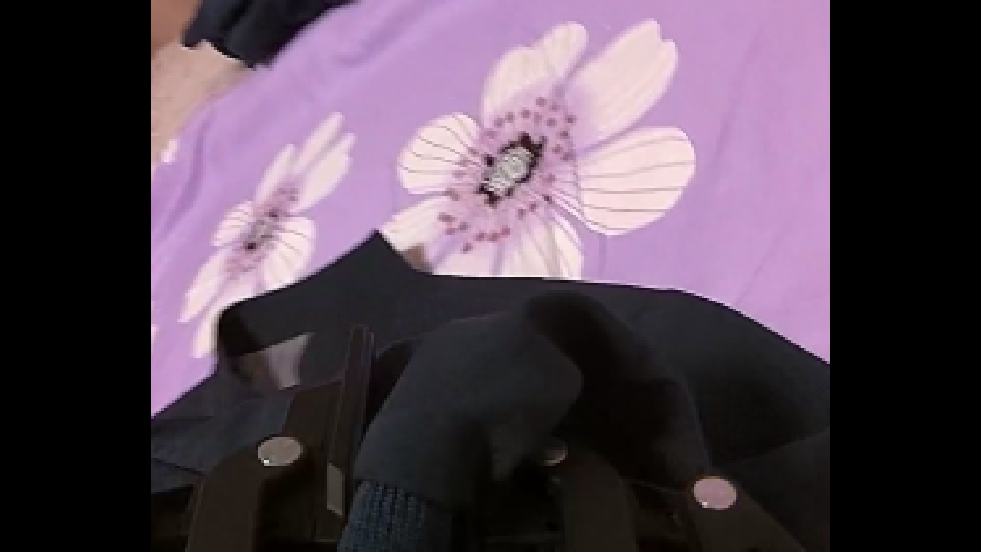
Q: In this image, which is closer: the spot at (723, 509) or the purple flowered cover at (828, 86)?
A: Going with the spot at (723, 509).
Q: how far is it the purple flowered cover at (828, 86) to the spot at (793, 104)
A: I get 2.1 centimeters.
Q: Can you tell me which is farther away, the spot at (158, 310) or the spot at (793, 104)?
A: It would be the spot at (158, 310).
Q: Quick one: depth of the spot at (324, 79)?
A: That's 58.7 centimeters.
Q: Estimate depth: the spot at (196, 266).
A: It's about 58.0 centimeters away.
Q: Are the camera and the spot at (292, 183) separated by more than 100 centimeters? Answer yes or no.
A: no
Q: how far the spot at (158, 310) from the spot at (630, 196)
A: I'd say 57.7 centimeters.
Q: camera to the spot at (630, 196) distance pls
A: It's about 26.5 centimeters away.
